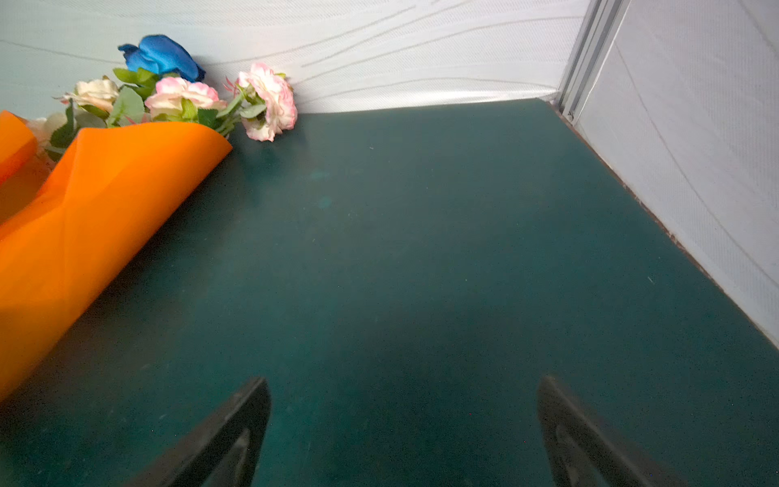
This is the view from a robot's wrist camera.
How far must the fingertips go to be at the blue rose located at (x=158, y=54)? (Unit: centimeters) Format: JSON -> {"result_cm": 40.5}
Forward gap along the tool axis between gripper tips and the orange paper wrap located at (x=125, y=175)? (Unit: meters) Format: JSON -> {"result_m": 0.146}
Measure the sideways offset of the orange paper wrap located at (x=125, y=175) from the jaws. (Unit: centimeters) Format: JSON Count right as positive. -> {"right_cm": -20.3}
